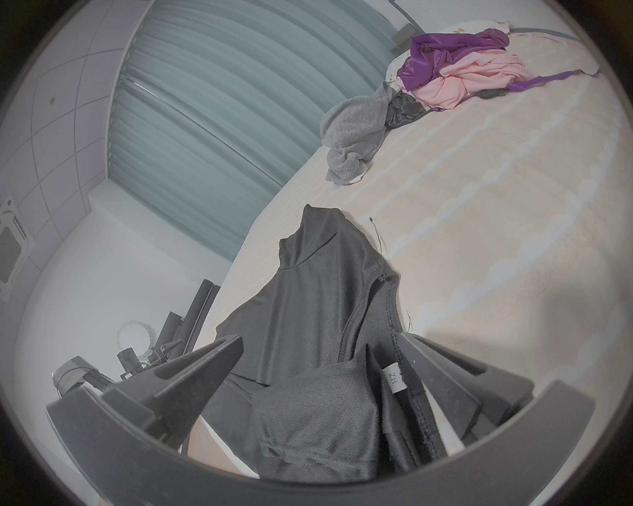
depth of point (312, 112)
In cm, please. Close to 113.8 cm.
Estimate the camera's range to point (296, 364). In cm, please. Depth: 17.0 cm.
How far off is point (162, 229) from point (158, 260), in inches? ~18.0 in
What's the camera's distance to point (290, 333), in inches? Maybe 8.3 in.
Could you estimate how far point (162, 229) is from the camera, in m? About 1.949 m from the camera.
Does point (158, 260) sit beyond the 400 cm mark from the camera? No.
